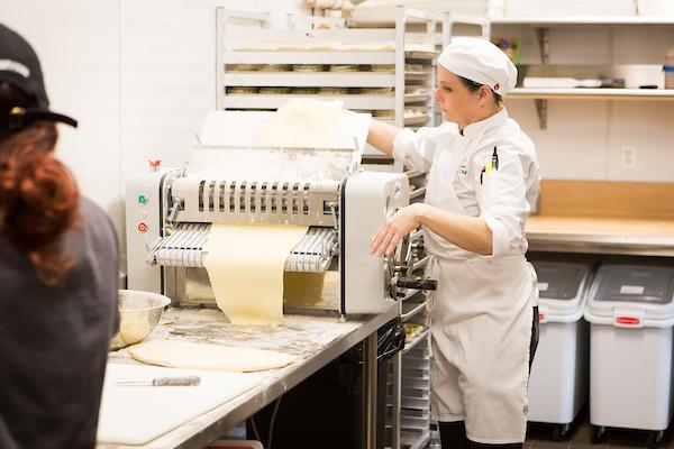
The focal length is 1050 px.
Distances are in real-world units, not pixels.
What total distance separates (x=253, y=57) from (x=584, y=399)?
7.97 feet

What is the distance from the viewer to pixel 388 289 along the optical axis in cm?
291

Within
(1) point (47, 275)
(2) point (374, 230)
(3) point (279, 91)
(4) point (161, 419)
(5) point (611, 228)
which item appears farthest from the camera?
(5) point (611, 228)

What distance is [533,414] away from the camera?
15.3 feet

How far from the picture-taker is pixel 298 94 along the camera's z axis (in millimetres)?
3717

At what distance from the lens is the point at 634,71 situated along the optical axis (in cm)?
516

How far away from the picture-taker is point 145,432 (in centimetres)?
184

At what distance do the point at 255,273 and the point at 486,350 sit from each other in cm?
80

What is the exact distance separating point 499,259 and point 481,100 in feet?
1.56

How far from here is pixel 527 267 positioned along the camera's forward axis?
3234mm

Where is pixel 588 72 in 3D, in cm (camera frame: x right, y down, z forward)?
(125, -76, 522)

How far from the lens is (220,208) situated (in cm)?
286

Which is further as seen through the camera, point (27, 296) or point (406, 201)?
point (406, 201)

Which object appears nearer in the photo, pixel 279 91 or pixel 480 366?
pixel 480 366

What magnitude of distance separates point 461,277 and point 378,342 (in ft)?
1.06

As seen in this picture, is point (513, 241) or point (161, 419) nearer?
point (161, 419)

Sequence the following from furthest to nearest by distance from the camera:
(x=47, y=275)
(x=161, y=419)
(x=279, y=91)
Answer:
1. (x=279, y=91)
2. (x=161, y=419)
3. (x=47, y=275)

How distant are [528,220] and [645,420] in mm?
1082

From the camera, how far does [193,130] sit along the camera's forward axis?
11.8ft

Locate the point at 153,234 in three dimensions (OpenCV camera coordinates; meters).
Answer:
(-0.51, 0.03, 2.91)

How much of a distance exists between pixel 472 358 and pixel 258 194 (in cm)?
84

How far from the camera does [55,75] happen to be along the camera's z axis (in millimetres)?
2717

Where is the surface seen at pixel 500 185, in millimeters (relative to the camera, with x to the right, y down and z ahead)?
(461, -109, 2971)
